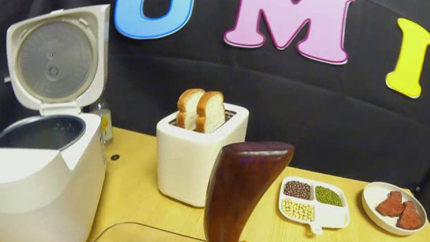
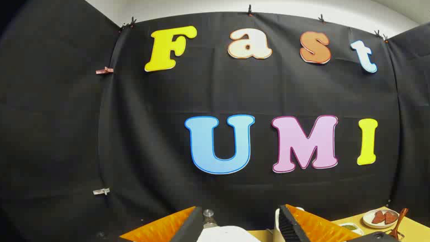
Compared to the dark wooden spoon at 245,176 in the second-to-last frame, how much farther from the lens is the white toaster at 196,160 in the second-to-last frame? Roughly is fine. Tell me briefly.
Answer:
Approximately 25 cm.
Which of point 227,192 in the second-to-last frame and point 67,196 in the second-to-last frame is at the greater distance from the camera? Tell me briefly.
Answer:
Point 67,196 in the second-to-last frame is farther.
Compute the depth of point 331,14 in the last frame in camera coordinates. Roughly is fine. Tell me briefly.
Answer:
81 cm from the camera.
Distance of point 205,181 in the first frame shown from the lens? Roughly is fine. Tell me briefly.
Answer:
Its depth is about 35 cm.
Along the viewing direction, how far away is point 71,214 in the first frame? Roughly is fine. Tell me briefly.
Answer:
20 cm from the camera.
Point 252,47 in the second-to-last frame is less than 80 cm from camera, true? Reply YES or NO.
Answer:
YES
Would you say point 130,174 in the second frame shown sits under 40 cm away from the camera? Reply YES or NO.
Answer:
NO
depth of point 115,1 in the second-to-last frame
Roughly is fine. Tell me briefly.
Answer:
It's about 59 cm away.
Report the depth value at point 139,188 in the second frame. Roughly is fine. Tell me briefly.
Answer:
Roughly 85 cm from the viewpoint.
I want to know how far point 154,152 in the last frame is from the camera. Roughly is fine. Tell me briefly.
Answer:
I'd say 86 cm.
